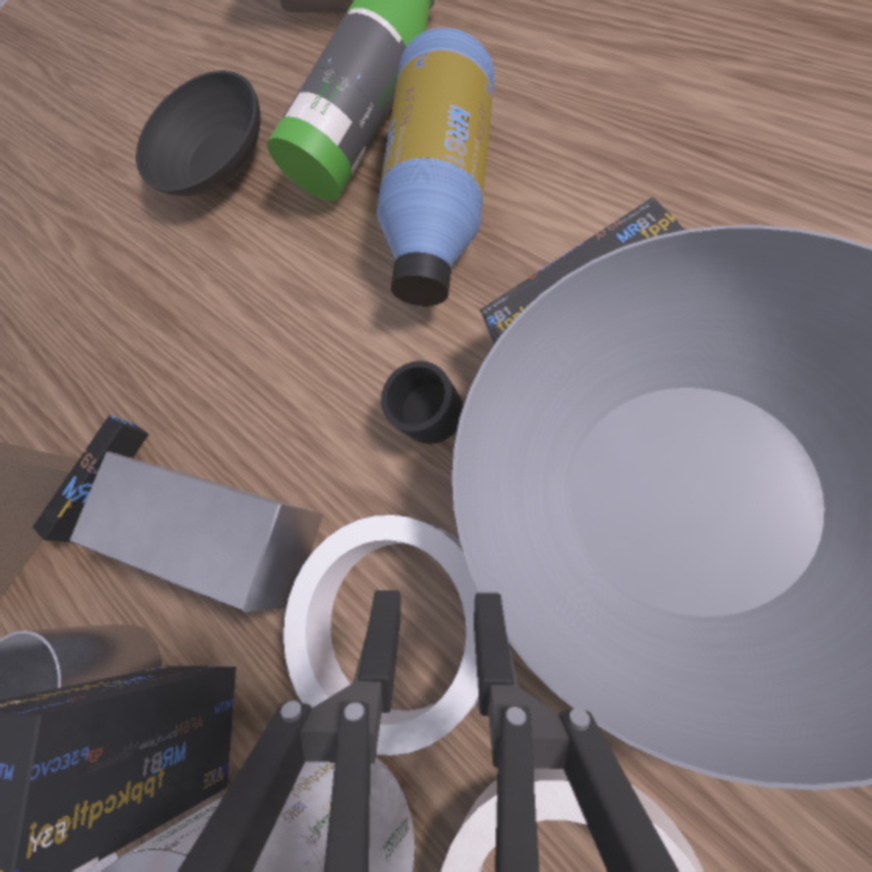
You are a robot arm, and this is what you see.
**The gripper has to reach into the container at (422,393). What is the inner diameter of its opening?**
0.03 meters

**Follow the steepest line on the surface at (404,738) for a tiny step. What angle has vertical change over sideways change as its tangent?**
0 degrees

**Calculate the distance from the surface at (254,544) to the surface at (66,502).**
0.15 meters

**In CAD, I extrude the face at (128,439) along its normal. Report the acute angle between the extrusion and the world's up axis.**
90 degrees

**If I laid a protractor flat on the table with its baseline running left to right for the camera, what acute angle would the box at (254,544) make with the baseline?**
17 degrees

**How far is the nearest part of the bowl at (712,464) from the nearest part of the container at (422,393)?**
0.03 meters

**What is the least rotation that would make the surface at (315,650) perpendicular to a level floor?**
1 degree

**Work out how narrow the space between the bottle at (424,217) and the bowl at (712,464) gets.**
0.06 meters

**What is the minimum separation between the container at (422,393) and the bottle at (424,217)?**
0.04 meters

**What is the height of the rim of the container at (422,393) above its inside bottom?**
0.02 meters

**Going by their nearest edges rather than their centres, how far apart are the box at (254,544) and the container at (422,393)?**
0.06 meters

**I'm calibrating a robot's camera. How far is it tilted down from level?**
67 degrees

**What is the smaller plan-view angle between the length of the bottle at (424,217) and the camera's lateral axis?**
84 degrees

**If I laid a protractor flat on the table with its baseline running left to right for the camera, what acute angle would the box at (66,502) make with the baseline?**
57 degrees

